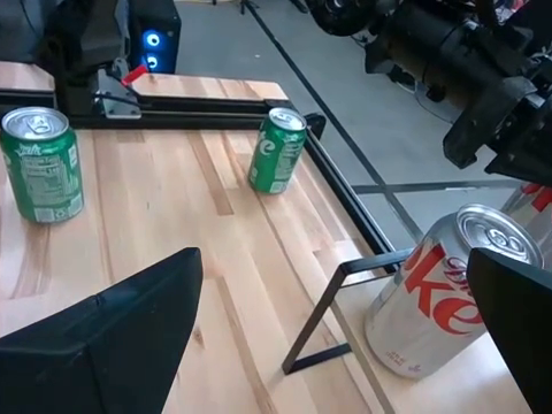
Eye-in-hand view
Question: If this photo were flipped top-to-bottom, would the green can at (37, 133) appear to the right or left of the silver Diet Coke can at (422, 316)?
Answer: left

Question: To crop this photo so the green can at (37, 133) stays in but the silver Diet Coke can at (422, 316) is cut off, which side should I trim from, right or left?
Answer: right

